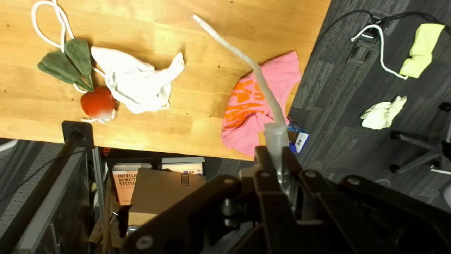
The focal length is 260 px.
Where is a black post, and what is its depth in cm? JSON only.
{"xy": [13, 234], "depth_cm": 43.6}
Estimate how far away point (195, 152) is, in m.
0.820
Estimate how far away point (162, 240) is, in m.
0.085
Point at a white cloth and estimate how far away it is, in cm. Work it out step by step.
Pixel: (378, 116)
Edge pixels: (362, 122), (401, 108)
Size in pixels = √((401 - 362)² + (122 - 108)²) = 41 px
Physical size ≈ 29.6 cm
Distance from the camera = focal length · physical size / size in pixels = 260 · 29.6 / 41 = 187.7 cm
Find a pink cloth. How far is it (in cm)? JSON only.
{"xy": [248, 114], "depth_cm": 73.3}
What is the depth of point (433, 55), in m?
1.753
